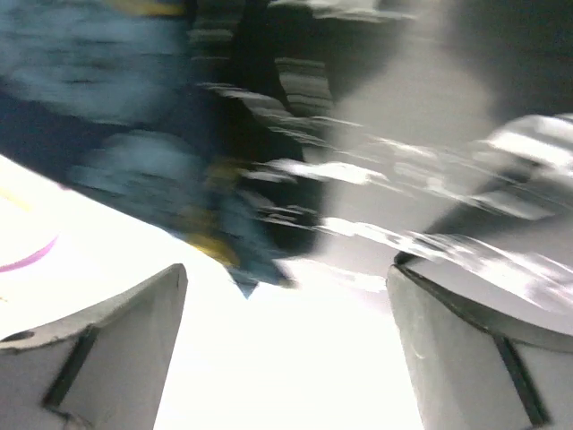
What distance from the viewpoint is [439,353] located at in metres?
0.097

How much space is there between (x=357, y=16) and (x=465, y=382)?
86mm

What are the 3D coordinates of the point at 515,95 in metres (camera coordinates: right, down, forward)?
(0.043, -0.024, 0.066)

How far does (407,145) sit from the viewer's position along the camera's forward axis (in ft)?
0.298

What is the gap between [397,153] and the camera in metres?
0.095

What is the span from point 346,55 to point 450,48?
0.022m

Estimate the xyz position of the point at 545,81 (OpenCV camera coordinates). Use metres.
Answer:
(0.046, -0.024, 0.062)

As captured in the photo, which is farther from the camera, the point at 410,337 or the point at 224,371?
the point at 224,371

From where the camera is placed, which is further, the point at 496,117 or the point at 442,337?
the point at 442,337

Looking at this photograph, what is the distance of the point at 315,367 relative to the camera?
280 mm

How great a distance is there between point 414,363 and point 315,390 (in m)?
0.181

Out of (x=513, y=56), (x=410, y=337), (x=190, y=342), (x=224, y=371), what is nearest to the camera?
(x=513, y=56)

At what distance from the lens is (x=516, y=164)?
0.258 ft

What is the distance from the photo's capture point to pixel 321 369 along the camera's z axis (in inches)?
10.91

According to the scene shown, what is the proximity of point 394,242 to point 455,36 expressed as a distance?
0.082 m

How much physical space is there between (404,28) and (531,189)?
0.049 metres

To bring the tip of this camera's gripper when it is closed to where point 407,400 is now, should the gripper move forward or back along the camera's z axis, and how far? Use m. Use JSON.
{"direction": "forward", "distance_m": 0.093}

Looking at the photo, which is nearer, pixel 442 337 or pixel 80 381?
pixel 80 381

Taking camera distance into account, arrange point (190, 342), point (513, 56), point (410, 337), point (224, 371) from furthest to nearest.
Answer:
point (190, 342) → point (224, 371) → point (410, 337) → point (513, 56)

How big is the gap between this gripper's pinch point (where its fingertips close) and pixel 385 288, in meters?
0.055

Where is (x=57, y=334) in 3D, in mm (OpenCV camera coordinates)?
(-48, 24, 72)

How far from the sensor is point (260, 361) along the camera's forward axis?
0.305 m

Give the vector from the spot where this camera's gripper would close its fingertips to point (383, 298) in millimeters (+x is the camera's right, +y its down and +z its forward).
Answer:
(51, 23, 36)

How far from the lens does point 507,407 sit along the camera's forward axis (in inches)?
2.68

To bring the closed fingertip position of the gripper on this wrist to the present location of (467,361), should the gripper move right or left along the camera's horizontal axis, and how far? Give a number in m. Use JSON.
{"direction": "right", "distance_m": 0.043}

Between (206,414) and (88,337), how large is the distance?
274mm

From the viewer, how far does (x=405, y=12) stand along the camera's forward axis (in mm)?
65
